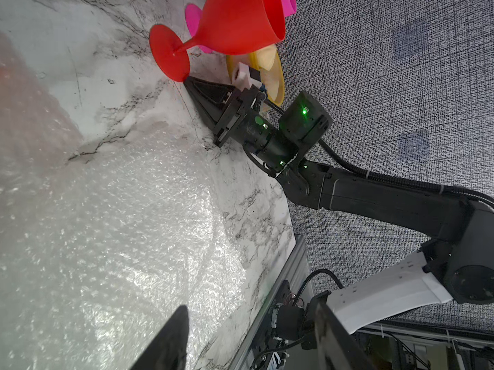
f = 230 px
Q: Compute the lateral displacement of the bubble wrap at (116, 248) from the center of the fingertips.
A: Left 132 mm.
